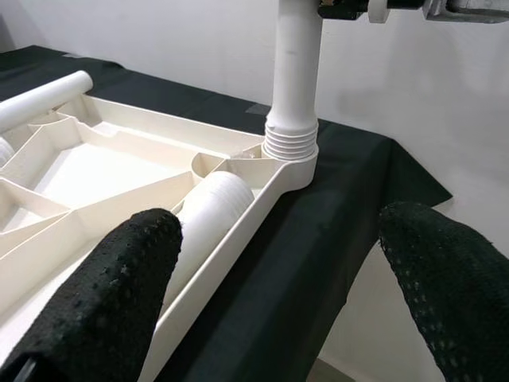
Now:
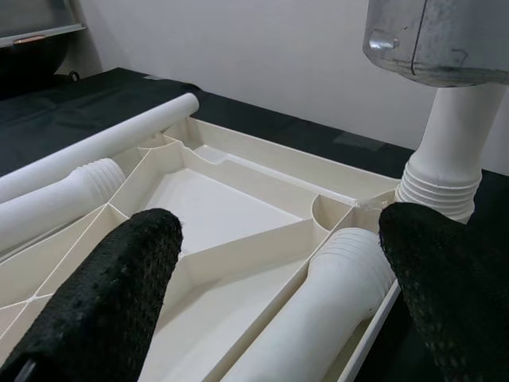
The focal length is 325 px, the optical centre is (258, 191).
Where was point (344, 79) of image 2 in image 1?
[244, 49]
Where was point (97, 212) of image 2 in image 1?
out of view
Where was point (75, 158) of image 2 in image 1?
out of view
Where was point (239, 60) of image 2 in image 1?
[148, 35]
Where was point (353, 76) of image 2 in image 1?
[251, 46]
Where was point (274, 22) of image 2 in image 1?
out of view
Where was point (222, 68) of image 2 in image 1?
[133, 43]
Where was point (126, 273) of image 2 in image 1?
on the gripper
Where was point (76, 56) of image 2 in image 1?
out of view
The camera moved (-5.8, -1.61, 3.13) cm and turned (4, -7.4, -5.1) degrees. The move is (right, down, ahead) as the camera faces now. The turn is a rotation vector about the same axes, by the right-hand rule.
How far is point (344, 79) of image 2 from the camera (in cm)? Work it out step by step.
Same point in image 1: (244, 49)
Lens distortion: small
Without the rotation = (244, 49) rotated by (-4, 7.4, 5.1) degrees = (297, 76)
Parallax in x = 297 − 344 = -47 px
Pixels from centre = 297 − 258 = 39 px
Depth = (focal length × move right − pixels from centre × move ahead) / parallax = (325 × (-5.8) − 39 × 3.13) / (-47) = (-1885 − 122.07) / (-47) = -2007.07 / (-47) = 42.7 cm
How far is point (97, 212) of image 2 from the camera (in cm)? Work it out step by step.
Same point in image 1: out of view, so can't triangulate
Depth by eye ≈ 29.3 cm
